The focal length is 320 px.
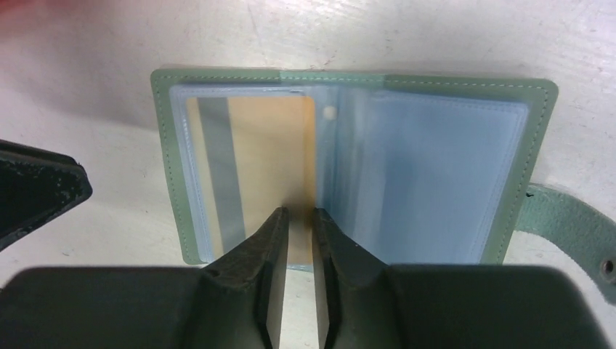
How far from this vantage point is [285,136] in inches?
5.72

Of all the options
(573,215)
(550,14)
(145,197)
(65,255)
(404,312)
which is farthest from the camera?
(65,255)

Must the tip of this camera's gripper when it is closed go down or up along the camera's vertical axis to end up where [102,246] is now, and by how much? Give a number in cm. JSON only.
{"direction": "down", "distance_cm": 2.8}

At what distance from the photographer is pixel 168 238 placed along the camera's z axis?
183 millimetres

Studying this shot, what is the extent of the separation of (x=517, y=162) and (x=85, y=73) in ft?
0.653

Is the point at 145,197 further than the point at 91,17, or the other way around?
the point at 145,197

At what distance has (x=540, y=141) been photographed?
12.4 cm

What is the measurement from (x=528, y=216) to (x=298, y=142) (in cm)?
10.6

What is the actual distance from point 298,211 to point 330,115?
5.3 centimetres

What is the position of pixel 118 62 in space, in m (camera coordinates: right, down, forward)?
(-0.086, -0.051, 0.144)

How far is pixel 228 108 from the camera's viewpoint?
0.143 m

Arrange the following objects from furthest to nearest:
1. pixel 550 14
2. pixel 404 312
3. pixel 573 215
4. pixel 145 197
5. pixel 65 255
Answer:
pixel 65 255 > pixel 145 197 > pixel 573 215 > pixel 550 14 > pixel 404 312

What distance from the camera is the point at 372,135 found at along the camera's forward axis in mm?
137

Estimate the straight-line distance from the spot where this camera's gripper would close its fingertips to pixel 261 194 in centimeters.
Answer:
2.4

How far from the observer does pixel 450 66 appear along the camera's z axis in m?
0.118

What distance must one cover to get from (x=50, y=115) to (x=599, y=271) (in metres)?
0.274

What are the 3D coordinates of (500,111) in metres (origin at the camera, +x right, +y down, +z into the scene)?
(0.077, -0.025, 0.123)

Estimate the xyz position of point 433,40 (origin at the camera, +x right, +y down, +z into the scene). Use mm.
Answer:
(47, -50, 116)

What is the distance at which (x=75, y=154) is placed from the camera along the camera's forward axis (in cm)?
17.1

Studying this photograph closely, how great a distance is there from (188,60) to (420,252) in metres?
0.139

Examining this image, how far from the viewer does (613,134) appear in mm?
117

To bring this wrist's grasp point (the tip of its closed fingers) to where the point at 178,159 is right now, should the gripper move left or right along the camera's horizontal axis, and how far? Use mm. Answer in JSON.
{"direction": "left", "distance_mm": 61}

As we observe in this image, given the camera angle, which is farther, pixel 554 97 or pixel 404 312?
pixel 554 97

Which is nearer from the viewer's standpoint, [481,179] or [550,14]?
[550,14]

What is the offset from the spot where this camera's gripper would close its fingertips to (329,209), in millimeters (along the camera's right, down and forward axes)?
(15, -1, 7)

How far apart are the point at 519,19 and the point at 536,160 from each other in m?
0.055

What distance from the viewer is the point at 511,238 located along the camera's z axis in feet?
0.466
